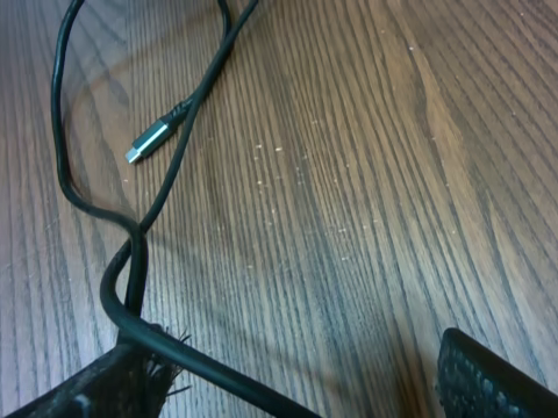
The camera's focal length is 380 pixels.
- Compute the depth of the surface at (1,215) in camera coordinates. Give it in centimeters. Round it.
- ~22 centimeters
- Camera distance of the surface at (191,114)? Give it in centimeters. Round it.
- ~20 centimeters
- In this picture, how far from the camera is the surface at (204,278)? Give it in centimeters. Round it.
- ~18 centimeters
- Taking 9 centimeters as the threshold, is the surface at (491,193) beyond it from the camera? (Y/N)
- Y
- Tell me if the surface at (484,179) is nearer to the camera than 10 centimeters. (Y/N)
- N
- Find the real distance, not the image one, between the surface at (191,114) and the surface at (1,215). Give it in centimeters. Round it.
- ~12 centimeters
